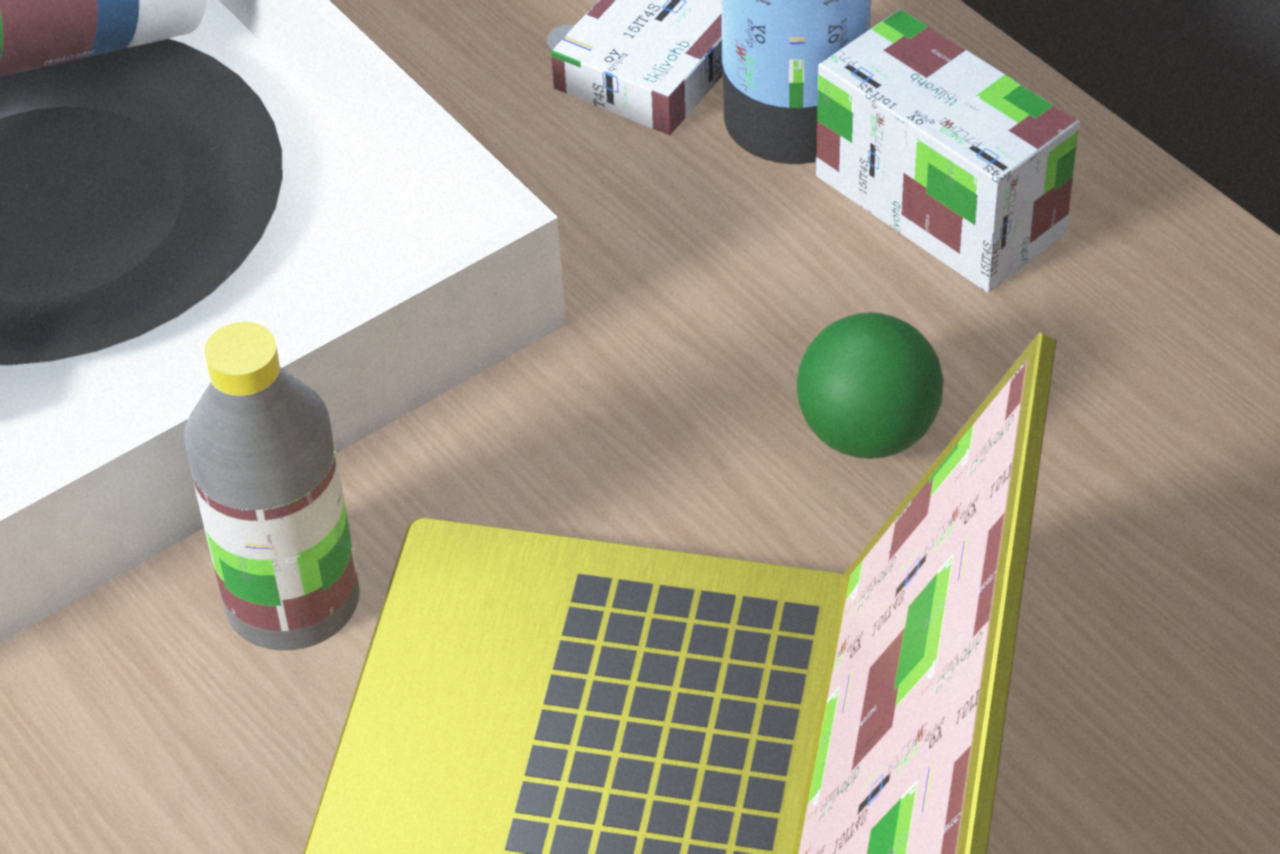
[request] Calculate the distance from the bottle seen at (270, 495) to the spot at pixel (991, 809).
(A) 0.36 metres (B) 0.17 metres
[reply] A
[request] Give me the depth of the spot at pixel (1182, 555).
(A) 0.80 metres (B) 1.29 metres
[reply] B
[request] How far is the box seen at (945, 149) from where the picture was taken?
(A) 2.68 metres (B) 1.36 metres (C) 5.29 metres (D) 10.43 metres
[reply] B
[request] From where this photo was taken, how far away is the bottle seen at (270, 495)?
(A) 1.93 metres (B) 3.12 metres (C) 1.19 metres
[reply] C
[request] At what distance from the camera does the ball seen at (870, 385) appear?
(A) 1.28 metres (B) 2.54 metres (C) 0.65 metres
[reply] A
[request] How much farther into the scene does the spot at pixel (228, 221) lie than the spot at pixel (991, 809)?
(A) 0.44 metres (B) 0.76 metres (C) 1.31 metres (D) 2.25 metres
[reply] A
